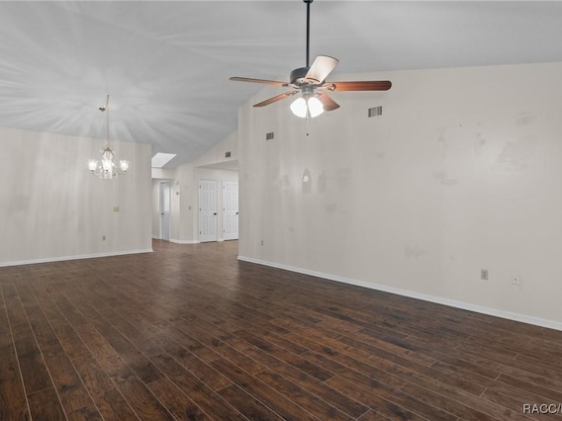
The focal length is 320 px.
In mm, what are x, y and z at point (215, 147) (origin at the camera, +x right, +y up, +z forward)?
(-1928, 1839, 9377)

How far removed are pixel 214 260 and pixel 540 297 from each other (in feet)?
18.8

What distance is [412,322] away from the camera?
3.48 metres

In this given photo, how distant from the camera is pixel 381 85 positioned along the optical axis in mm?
2933

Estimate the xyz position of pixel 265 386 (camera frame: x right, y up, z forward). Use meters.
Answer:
(-0.11, -1.24, 2.25)

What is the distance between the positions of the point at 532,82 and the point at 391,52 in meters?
1.55

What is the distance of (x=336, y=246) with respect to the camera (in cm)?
535

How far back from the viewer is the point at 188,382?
2.30 m

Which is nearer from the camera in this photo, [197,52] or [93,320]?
[93,320]

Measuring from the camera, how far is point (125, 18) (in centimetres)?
337

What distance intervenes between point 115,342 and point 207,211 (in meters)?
7.79

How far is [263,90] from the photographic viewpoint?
6519 mm

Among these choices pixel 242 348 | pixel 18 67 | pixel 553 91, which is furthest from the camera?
pixel 18 67

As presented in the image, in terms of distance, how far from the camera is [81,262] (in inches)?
276

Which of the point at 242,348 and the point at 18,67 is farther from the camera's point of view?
the point at 18,67

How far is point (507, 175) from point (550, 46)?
1300 mm

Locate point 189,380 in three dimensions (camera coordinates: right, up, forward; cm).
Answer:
(-66, -124, 232)

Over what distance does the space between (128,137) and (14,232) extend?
123 inches

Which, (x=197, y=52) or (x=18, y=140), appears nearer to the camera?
(x=197, y=52)

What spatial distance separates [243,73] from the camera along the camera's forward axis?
5276 millimetres

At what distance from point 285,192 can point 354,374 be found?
13.7 ft

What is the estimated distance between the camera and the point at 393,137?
15.2ft

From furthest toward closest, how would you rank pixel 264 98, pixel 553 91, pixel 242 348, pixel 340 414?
pixel 264 98
pixel 553 91
pixel 242 348
pixel 340 414
